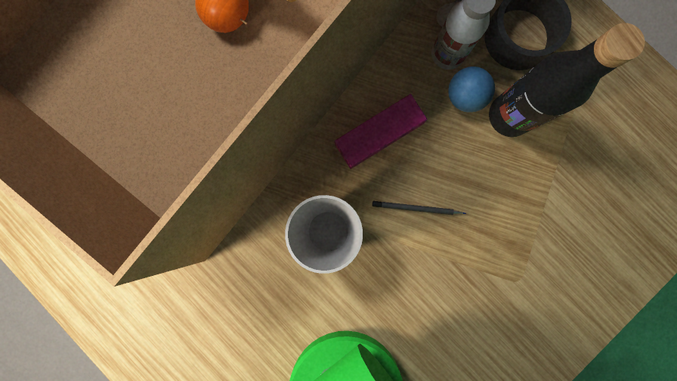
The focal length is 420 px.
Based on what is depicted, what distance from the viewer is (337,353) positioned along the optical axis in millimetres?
511

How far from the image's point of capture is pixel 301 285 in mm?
553

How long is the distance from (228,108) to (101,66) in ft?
0.605

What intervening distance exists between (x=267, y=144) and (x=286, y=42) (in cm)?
20.9

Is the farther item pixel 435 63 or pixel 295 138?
pixel 435 63

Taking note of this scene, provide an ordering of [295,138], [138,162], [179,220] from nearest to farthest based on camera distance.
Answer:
[179,220] → [295,138] → [138,162]

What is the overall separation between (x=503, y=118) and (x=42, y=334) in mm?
1280

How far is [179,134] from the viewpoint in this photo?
567 millimetres

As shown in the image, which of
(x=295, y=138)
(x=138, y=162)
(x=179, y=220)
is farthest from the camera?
(x=138, y=162)

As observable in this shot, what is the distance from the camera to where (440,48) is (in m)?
0.528

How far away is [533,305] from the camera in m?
0.546

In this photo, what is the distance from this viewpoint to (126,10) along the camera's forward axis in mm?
581

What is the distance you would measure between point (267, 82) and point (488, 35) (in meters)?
0.299

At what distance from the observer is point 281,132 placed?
0.447 m

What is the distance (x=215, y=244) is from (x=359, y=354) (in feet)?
0.760

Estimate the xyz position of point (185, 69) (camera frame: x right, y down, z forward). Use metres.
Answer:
(-0.208, -0.164, 0.574)

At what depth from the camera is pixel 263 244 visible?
0.558 m

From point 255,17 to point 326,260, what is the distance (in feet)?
1.128

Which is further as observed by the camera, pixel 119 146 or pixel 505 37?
pixel 119 146

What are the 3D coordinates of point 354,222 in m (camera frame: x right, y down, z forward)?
(0.018, 0.036, 0.468)

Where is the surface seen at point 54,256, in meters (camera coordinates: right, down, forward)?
(-0.378, 0.088, 0.561)

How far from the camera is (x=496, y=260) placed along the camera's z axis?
550mm
